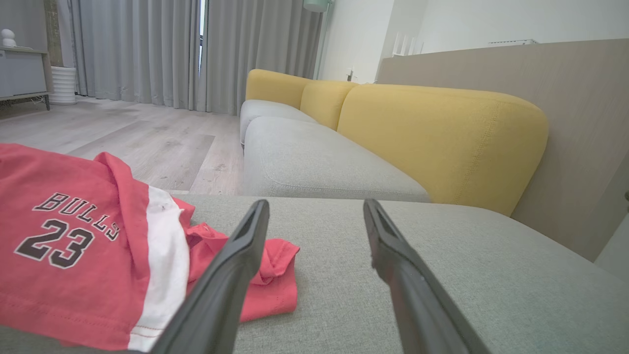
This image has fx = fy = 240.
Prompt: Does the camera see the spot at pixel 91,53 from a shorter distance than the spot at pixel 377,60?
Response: No.

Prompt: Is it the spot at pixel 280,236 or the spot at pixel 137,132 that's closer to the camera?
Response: The spot at pixel 280,236.

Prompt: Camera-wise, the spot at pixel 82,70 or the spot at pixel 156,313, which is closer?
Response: The spot at pixel 156,313.

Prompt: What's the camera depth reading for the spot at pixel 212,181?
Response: 1.29 m.

